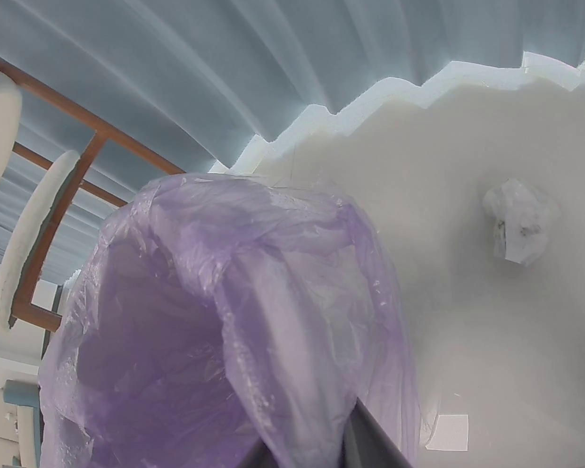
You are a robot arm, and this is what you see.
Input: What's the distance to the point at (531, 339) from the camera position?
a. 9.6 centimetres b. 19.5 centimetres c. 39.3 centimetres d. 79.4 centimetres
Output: b
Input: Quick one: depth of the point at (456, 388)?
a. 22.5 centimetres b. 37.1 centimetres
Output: a
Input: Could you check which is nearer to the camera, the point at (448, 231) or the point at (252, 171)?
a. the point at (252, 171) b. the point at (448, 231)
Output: b
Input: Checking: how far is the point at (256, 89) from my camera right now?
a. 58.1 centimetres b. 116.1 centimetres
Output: a
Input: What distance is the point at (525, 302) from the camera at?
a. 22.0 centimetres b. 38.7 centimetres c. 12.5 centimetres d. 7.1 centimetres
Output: a
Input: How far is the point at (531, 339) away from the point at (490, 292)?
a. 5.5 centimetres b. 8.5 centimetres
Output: b
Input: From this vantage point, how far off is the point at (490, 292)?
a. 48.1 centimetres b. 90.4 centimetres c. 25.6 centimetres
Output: c
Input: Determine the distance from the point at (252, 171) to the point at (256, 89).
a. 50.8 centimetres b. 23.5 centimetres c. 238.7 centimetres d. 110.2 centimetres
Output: b
